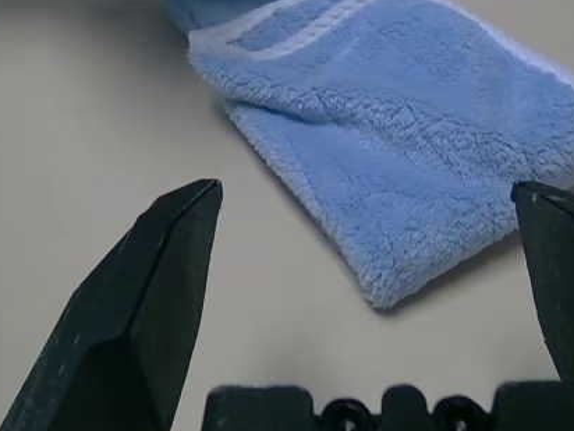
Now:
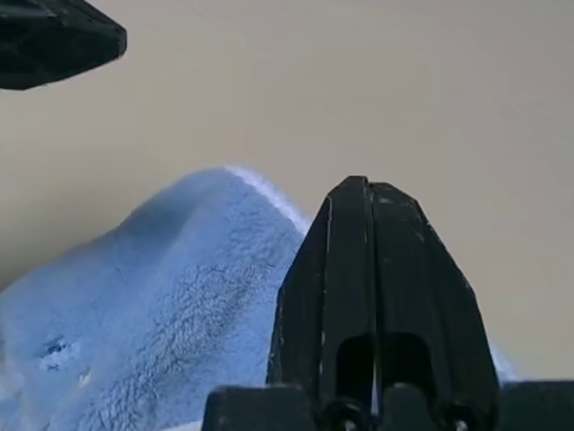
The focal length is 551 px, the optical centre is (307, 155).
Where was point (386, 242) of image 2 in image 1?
on the gripper
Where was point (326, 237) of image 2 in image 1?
on the gripper
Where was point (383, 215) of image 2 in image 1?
on the gripper
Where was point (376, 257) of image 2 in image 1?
on the gripper
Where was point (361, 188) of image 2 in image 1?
on the gripper
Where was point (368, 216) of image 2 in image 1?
on the gripper
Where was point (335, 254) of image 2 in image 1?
on the gripper
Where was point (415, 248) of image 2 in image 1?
on the gripper
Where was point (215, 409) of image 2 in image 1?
on the gripper
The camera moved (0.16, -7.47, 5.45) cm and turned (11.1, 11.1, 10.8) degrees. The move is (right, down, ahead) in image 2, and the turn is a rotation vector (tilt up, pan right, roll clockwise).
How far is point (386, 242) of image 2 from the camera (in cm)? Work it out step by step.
In image 1: it moves with the camera, so can't triangulate
Estimated depth ≈ 9.4 cm
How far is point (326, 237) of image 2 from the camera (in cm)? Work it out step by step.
In image 1: it moves with the camera, so can't triangulate
Estimated depth ≈ 9.7 cm
